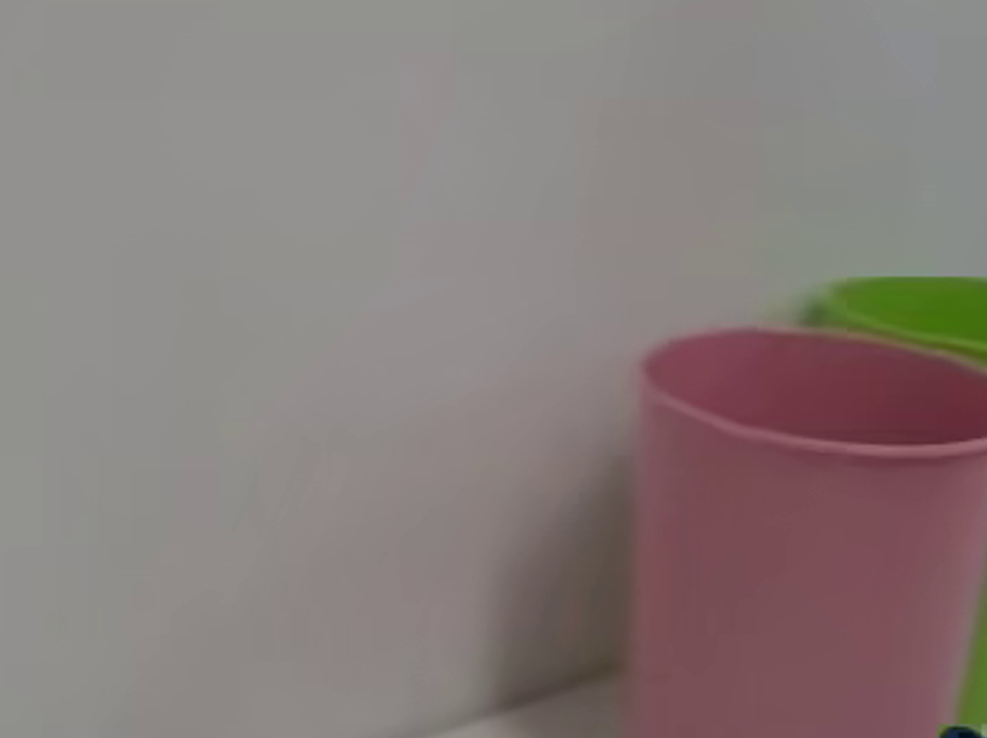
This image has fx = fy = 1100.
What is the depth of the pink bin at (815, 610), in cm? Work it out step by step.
True span ≈ 14.2 cm
Edge pixels: (630, 611), (973, 631)
Span in pixels = √((973 − 630)² + (631 − 611)²) = 344 px
Depth = focal length × true span ÷ span in pixels = 1100 × 14.2 ÷ 344 = 45.4 cm
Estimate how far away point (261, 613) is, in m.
0.518
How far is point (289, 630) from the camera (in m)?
0.528
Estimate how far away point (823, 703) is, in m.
0.439
